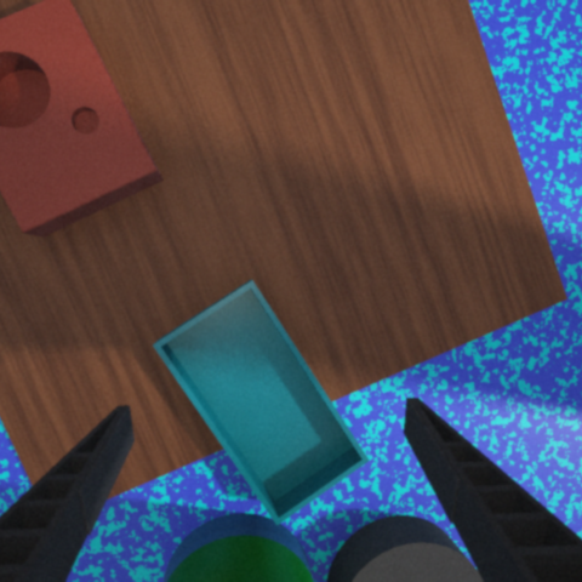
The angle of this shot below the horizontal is 81°.
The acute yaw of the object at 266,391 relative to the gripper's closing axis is 58°.
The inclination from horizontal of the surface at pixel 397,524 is 90°.
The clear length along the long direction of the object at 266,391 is 3.3in.
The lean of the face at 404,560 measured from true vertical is 90°.
